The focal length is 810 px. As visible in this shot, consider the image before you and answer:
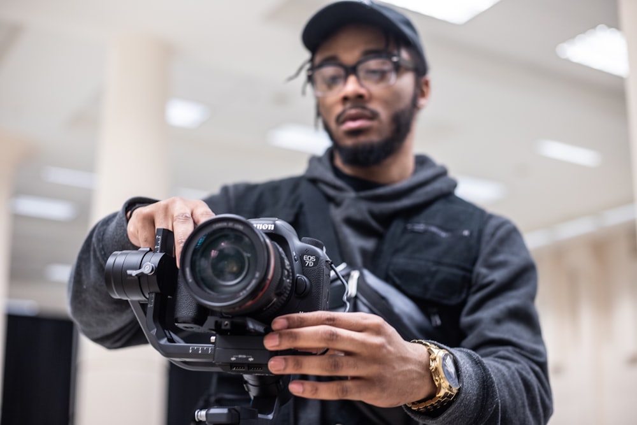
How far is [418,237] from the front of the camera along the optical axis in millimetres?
1555

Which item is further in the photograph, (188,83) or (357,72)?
(188,83)

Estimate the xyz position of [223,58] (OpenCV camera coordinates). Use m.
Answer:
(-0.64, -1.03, 5.47)

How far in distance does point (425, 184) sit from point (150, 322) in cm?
76

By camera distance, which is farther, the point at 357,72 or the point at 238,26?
the point at 238,26

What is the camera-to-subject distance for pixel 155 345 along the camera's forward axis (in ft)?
3.52

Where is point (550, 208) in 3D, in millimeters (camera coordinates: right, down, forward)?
(2514, -48, 8820)

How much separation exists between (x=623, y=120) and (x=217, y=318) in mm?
6072

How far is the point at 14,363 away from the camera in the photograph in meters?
11.8

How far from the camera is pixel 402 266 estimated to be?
1.51m

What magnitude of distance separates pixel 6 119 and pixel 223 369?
20.7 feet

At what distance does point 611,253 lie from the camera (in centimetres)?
957

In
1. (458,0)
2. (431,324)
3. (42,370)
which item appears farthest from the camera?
(42,370)

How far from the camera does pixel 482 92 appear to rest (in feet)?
19.8

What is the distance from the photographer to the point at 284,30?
5133 millimetres

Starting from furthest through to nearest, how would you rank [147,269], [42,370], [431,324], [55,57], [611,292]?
1. [42,370]
2. [611,292]
3. [55,57]
4. [431,324]
5. [147,269]

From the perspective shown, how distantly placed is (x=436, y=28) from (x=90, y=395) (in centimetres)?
311

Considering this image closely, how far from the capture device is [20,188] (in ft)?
26.9

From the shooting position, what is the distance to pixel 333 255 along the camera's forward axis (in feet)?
4.83

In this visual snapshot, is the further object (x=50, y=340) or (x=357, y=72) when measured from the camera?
(x=50, y=340)

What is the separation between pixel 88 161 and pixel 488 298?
656cm

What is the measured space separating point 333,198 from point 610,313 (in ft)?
28.1

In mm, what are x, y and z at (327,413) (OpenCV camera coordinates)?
(14, 336, 1358)
